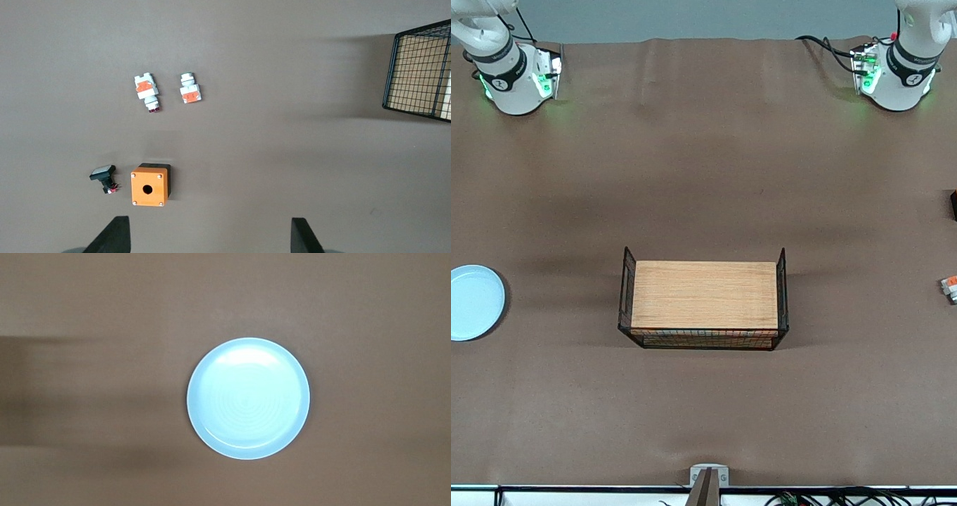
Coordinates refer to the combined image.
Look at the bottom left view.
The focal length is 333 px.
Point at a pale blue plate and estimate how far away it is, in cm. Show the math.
Pixel: (248, 397)
Edges: (186, 398), (310, 398)
Apparent span = 310 - 186 = 124 px
Real span ≈ 18.9 cm
Depth = focal length × real span / apparent span = 333 × 18.9 / 124 = 50.8 cm
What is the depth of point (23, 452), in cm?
52.8
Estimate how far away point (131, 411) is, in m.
0.517
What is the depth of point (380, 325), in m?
0.494
